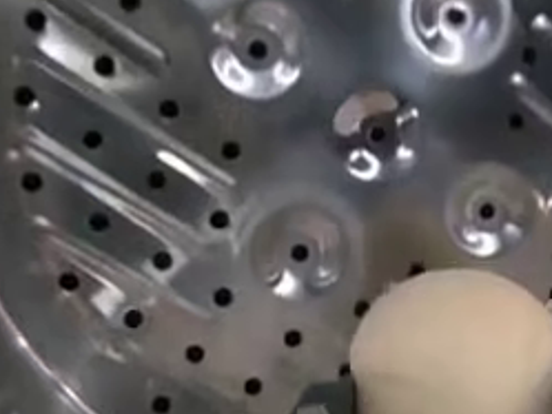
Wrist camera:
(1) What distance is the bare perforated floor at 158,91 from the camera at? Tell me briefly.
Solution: It's 10.3 inches away.
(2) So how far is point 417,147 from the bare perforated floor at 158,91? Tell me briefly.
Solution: About 3.6 inches, straight-line.
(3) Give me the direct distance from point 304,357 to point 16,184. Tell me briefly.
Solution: approx 4.5 inches
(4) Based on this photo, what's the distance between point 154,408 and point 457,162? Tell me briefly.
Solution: They're about 5.4 inches apart.
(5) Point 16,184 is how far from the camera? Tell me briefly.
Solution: Estimated at 10.4 inches.
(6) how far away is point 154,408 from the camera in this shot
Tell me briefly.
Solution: Maybe 10.5 inches.
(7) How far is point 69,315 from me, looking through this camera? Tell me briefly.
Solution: 10.5 inches from the camera.
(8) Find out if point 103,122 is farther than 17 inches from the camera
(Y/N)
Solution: N
